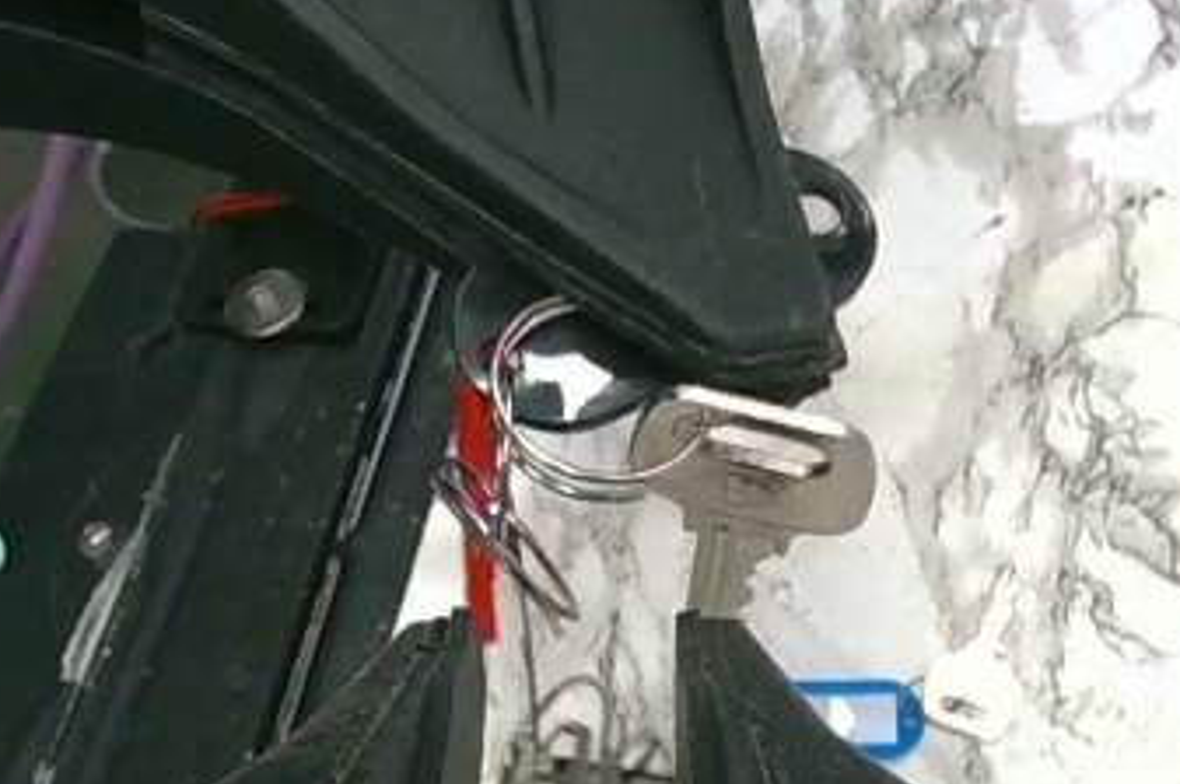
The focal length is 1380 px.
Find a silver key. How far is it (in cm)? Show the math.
Location: (768, 477)
Edges: (683, 511), (865, 438)
Size in the image = √((865 − 683)² + (511 − 438)²) = 196 px
True size ≈ 1.9 cm
Depth = focal length × true size ÷ size in the image = 1380 × 1.9 ÷ 196 = 13.4 cm
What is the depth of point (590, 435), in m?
0.140
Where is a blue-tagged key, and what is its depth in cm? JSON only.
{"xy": [877, 715], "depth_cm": 36.9}
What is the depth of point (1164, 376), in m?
0.416
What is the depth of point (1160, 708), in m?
0.360
